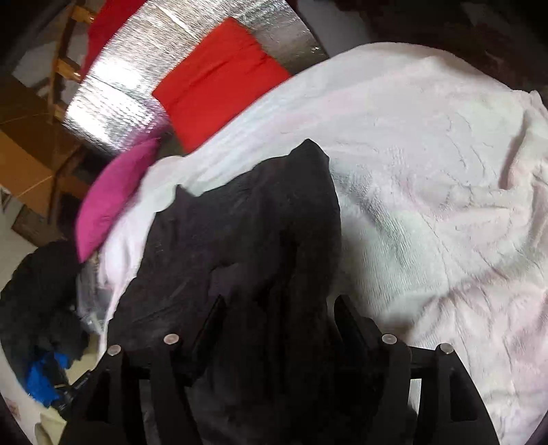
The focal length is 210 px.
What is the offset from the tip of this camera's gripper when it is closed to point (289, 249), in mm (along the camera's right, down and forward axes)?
(6, -31, 4)

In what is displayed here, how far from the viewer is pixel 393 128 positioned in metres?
0.165

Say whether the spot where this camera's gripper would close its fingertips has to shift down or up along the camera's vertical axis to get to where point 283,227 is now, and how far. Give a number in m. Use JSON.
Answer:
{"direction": "up", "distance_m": 0.045}

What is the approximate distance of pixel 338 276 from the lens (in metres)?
0.145

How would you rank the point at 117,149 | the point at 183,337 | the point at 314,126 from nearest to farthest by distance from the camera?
1. the point at 183,337
2. the point at 314,126
3. the point at 117,149

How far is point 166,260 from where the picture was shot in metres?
0.282

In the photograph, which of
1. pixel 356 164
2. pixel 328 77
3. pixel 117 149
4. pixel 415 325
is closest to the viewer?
pixel 415 325

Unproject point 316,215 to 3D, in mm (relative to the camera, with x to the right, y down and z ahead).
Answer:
(25, -16, 132)

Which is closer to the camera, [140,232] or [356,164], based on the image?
[356,164]

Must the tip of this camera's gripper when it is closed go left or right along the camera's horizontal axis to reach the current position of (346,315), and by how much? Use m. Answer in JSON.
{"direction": "right", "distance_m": 0.032}

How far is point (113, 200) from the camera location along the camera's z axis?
0.416 metres

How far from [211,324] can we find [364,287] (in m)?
0.098

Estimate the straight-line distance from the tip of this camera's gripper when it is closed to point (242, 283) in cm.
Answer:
2.8

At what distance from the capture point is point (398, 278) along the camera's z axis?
12.0cm

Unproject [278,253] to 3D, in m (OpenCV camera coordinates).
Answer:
(0.001, 0.008, 0.134)

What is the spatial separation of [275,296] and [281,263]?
2.1 centimetres

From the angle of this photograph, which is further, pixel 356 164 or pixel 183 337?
pixel 356 164

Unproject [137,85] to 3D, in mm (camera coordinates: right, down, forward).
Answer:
(-545, -608, 515)

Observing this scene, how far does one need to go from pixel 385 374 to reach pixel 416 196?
0.127m

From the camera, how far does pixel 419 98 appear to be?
159 millimetres

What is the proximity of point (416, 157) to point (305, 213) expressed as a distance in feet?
0.369

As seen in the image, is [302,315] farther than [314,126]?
No

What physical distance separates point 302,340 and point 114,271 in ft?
2.332

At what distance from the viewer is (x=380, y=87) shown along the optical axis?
0.200 meters

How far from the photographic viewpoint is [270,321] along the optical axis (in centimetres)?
11.7

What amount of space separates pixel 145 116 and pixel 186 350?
94.9cm

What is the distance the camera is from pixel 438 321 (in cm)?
9.1
